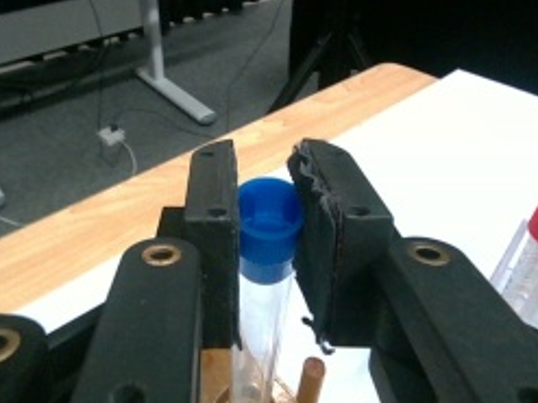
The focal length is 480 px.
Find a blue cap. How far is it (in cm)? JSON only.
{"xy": [269, 201], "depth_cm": 9.1}
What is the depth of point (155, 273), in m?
0.066
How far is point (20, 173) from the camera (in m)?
1.472
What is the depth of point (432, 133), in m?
0.474
